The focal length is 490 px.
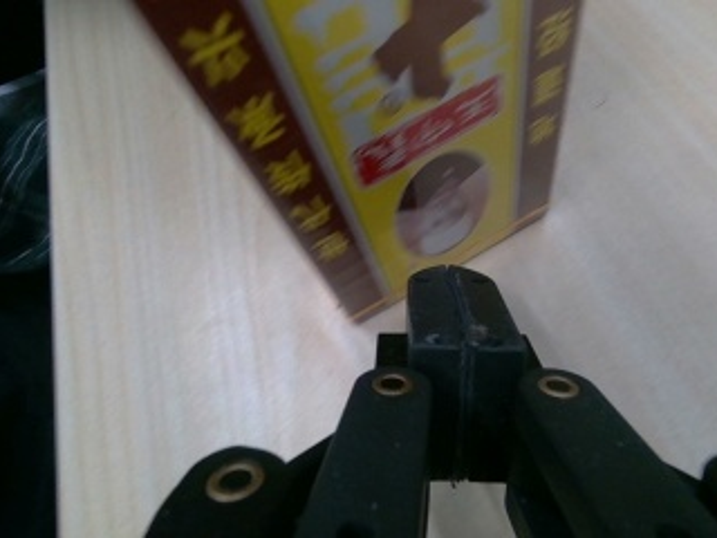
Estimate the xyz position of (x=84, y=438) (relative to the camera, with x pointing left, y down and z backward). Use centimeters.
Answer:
(6.9, 4.3, -12.9)

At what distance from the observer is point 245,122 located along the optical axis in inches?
2.55

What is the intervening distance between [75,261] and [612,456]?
0.511 feet

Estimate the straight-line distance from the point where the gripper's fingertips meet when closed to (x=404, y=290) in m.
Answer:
0.01

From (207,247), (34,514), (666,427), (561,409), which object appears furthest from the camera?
(34,514)

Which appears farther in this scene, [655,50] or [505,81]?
[655,50]

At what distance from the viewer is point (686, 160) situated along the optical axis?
0.12 metres

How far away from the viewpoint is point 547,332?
0.11 metres

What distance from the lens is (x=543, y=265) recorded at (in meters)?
0.12

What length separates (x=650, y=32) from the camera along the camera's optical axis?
5.66 inches

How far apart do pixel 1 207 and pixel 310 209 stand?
0.25 meters

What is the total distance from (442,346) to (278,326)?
0.220 ft

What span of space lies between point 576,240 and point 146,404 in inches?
4.63

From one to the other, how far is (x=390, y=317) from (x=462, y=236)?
1.17 inches

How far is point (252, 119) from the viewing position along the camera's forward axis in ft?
0.21

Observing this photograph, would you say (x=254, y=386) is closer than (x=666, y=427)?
No

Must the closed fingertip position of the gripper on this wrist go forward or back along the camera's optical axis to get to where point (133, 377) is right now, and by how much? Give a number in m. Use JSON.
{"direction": "forward", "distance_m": 0.022}

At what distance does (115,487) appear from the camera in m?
0.12

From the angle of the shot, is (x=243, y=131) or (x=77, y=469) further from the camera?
(x=77, y=469)

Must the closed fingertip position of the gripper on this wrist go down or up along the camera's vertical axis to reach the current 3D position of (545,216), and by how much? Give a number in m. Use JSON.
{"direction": "up", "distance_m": 0.020}

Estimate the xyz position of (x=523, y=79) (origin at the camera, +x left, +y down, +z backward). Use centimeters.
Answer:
(-2.8, -3.2, -8.1)

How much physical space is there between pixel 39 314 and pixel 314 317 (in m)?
0.15

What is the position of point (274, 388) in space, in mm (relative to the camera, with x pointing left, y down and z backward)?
(20, 30, -122)

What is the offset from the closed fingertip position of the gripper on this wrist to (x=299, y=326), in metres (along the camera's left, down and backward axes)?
(0.033, 0.008, -0.017)

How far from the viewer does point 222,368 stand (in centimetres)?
12.8

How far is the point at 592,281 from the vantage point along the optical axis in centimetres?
11.5

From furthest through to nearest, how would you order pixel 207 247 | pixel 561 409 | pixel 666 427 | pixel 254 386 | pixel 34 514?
pixel 34 514 > pixel 207 247 > pixel 254 386 > pixel 666 427 > pixel 561 409
